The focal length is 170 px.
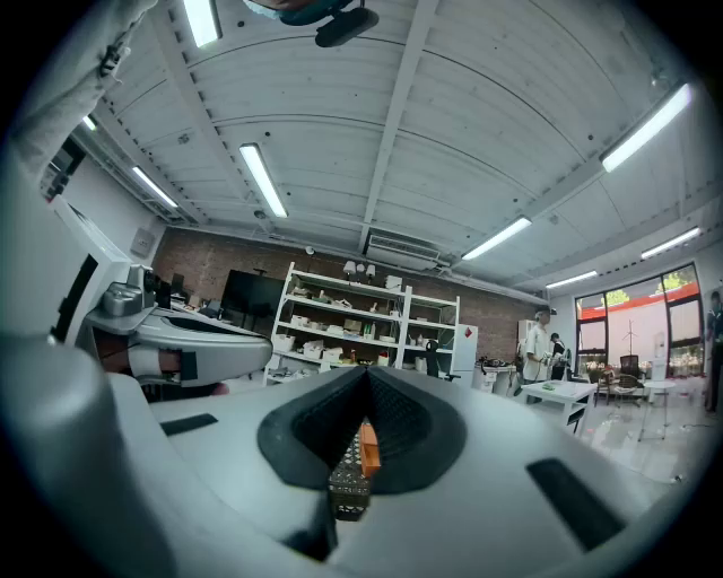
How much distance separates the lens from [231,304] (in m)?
2.564

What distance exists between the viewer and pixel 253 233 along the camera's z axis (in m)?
3.196

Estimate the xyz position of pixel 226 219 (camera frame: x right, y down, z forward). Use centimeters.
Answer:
(-326.8, -149.6, 315.5)

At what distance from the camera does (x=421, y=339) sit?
106.00 inches

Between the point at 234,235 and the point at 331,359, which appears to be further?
the point at 234,235

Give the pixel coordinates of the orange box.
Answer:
[369,449]

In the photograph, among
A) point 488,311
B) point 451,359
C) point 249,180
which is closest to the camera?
point 249,180

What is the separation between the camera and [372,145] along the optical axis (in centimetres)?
141.8

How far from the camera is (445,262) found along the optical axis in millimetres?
3215

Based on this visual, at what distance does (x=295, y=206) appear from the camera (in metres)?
2.580

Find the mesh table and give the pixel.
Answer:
[348, 489]

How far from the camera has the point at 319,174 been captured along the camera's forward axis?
1.886 meters

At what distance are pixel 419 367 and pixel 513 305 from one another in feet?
10.909

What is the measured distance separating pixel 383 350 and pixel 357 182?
276.7 centimetres

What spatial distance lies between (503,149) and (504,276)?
3310mm

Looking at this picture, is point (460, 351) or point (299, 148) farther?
point (460, 351)

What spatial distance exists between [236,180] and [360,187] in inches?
73.03

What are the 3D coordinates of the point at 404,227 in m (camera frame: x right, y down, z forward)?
(0.612, -0.928, 2.686)

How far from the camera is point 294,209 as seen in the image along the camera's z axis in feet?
8.379
